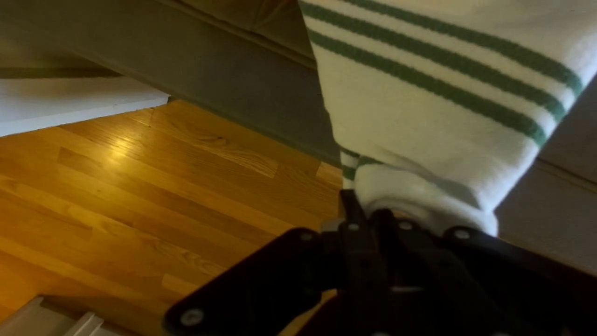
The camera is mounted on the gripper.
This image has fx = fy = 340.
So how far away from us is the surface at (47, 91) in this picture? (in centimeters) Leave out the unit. 50.6
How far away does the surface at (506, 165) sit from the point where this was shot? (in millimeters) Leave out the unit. 146
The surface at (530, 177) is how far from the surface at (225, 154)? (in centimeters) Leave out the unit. 83.2
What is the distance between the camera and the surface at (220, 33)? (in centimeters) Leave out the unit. 25.0
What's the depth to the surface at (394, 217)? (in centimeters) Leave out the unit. 13.8
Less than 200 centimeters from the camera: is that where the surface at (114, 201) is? yes
